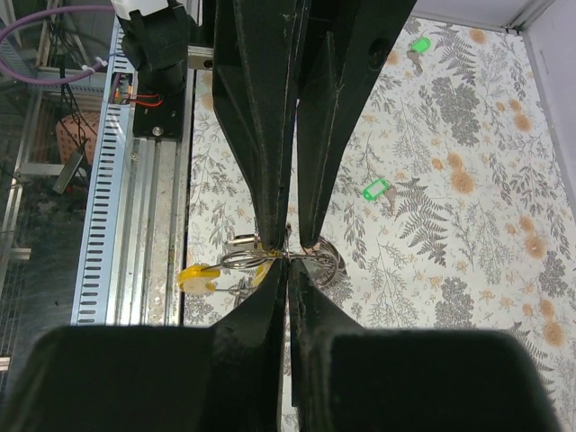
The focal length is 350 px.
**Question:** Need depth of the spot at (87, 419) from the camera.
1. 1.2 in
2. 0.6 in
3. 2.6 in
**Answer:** 1. 1.2 in

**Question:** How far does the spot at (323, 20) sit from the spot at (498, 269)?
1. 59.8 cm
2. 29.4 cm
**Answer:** 1. 59.8 cm

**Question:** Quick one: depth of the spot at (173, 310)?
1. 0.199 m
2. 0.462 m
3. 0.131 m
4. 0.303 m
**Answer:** 2. 0.462 m

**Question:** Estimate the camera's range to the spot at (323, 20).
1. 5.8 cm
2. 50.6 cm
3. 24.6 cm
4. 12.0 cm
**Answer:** 4. 12.0 cm

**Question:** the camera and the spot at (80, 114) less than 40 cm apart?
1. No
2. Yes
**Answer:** 1. No

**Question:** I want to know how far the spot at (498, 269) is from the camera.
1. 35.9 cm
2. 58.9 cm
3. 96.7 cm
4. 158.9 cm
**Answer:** 2. 58.9 cm

